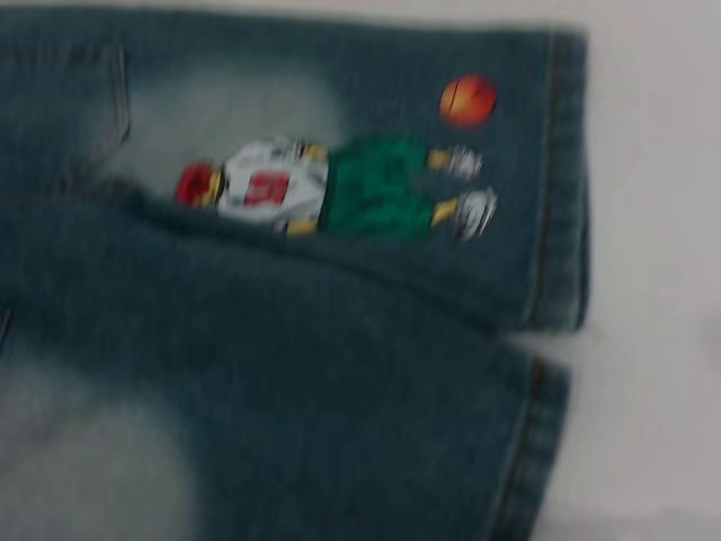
At what distance from the camera does the shorts at (558, 182) appear?
12 inches.

From this vantage point, how far off is the spot at pixel (136, 325)?
12 inches.

Can you tell how far the spot at pixel (39, 310) is from the camera?
13 inches.

